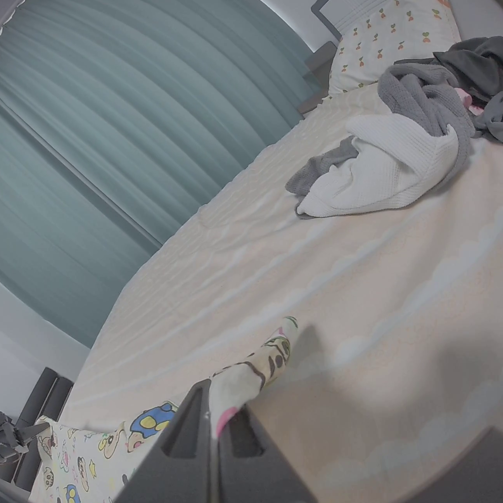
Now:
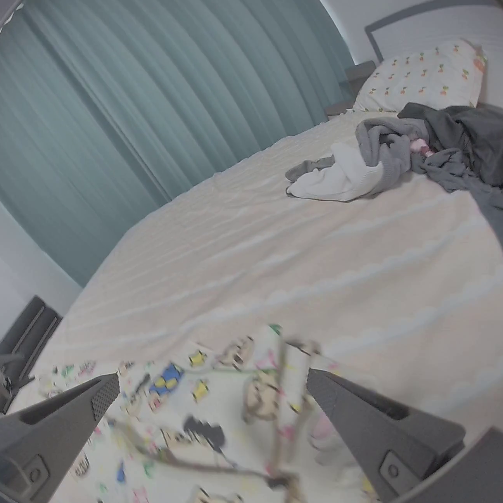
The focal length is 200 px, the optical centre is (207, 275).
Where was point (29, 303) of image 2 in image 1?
[41, 375]
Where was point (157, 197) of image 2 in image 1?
[148, 247]
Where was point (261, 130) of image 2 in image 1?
[238, 149]
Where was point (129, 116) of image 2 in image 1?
[100, 169]
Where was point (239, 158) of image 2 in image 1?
[222, 184]
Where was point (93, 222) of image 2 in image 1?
[89, 284]
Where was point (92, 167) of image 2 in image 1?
[76, 228]
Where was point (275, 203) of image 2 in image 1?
[283, 233]
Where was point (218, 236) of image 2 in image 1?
[210, 302]
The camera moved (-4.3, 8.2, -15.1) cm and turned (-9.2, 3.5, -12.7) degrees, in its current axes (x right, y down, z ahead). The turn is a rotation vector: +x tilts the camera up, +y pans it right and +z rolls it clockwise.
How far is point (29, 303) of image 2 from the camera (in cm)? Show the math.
In image 1: (41, 375)
Lens distortion: too large to triangulate
Estimated depth: about 165.9 cm
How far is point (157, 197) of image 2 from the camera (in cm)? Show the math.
In image 1: (148, 247)
Lens distortion: too large to triangulate
Estimated depth: about 151.2 cm
